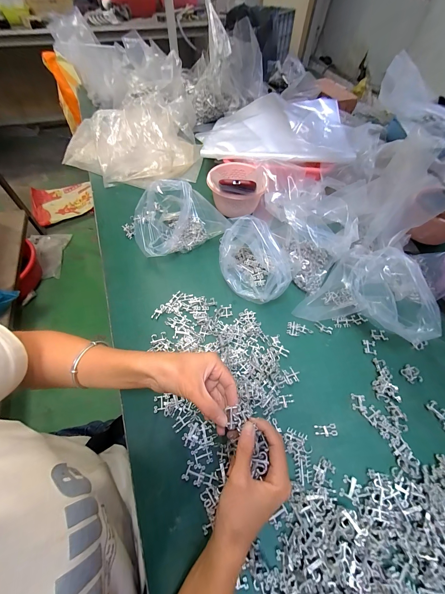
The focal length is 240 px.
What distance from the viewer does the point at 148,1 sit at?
1735 millimetres

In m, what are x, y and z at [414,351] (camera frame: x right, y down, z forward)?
(0.354, 0.101, 0.442)

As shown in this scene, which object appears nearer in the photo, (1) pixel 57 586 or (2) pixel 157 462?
(1) pixel 57 586

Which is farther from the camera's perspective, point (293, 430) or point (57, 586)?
point (293, 430)

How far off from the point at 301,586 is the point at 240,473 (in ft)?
0.468

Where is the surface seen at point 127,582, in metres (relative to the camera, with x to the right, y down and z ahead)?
(-0.106, 0.319, 0.267)

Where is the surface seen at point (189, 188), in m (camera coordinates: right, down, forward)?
(-0.065, -0.214, 0.475)

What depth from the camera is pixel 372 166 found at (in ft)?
1.933

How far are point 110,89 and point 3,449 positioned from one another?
1.207 m

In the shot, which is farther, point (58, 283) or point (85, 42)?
point (58, 283)

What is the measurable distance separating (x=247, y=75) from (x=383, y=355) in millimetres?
938

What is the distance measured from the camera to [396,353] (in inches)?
17.19

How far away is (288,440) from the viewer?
351 millimetres

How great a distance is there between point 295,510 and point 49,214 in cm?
205.5

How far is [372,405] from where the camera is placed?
0.383 m

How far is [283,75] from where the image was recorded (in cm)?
109.4

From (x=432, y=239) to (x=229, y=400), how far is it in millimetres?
639

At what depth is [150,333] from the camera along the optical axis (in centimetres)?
43.6

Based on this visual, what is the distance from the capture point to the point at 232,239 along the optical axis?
45.9cm

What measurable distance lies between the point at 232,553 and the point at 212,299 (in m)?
0.349

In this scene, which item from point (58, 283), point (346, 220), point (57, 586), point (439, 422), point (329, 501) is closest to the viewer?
point (57, 586)

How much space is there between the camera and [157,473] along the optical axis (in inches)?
12.89

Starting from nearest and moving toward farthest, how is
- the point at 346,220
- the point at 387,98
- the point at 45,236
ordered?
the point at 346,220 < the point at 387,98 < the point at 45,236
